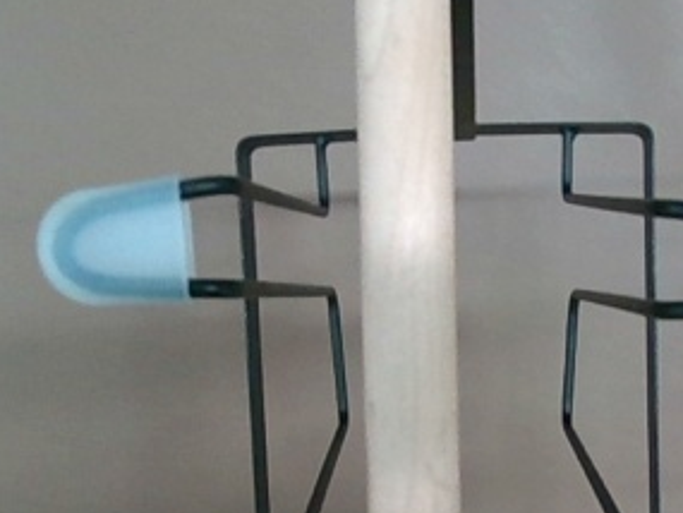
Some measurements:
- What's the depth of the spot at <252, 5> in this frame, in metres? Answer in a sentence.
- The distance between the lens and the spot at <252, 5> is 0.441 m.
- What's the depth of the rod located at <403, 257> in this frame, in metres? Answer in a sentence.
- The distance between the lens and the rod located at <403, 257> is 0.129 m.
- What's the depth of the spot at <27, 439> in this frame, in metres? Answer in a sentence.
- The distance between the lens and the spot at <27, 439> is 0.464 m.
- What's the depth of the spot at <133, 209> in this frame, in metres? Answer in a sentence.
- The distance between the lens and the spot at <133, 209> is 0.155 m.
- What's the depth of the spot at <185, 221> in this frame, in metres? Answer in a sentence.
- The distance between the lens and the spot at <185, 221> is 0.156 m.
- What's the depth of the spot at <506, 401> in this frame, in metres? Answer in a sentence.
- The distance between the lens and the spot at <506, 401> is 0.445 m.
